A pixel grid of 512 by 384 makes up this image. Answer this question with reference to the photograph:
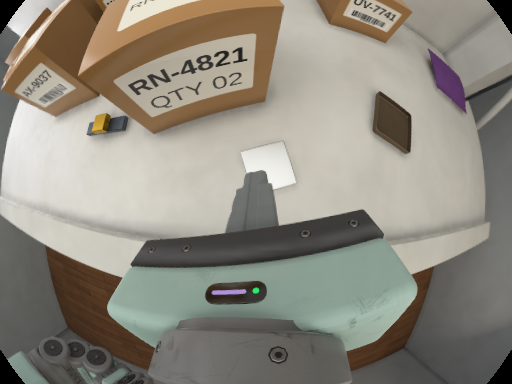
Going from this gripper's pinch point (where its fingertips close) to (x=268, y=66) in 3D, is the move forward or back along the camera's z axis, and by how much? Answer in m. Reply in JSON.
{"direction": "forward", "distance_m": 0.075}

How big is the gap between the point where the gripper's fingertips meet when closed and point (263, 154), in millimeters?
208

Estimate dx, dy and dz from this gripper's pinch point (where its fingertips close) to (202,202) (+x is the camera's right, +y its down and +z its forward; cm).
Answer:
(-11.6, 3.3, 18.9)

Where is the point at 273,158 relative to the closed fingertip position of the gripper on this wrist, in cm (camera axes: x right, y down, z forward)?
(3.6, -6.1, 19.6)

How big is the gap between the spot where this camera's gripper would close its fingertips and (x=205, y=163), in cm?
22.9

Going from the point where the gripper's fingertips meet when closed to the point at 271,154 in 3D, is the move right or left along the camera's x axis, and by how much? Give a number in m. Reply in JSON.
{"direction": "right", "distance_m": 0.032}

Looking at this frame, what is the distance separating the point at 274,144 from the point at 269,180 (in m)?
0.080

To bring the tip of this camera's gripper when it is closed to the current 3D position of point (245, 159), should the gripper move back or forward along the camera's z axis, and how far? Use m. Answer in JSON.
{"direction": "forward", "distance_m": 0.193}

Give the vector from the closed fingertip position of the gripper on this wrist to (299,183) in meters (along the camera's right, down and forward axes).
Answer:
(0.093, -0.008, 0.201)

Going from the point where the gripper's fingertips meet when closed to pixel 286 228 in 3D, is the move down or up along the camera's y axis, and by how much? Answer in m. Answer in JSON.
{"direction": "down", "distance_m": 0.025}

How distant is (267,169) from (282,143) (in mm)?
68

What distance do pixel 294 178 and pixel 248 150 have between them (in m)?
0.115

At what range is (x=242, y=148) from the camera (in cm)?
38.4

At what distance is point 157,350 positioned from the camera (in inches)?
1.14

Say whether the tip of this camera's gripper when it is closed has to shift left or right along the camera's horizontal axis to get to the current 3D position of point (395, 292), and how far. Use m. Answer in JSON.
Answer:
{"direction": "right", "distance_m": 0.036}

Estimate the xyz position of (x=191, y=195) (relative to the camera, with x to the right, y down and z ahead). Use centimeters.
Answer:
(-13.9, 0.8, 37.4)

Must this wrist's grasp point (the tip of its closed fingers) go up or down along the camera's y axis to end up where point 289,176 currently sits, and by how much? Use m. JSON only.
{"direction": "up", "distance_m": 0.023}

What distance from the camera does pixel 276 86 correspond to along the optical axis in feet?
1.300

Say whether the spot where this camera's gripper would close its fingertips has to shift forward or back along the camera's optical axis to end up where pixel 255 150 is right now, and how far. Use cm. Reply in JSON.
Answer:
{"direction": "forward", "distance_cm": 19.5}

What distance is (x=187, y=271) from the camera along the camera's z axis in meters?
0.059
